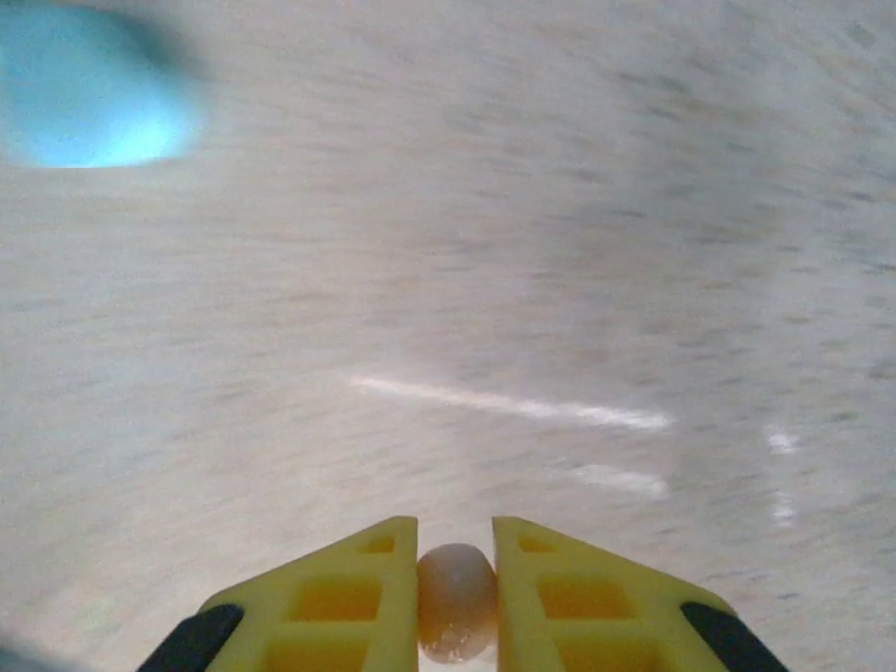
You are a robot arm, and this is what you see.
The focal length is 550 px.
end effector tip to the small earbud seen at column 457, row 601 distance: 0.013 metres
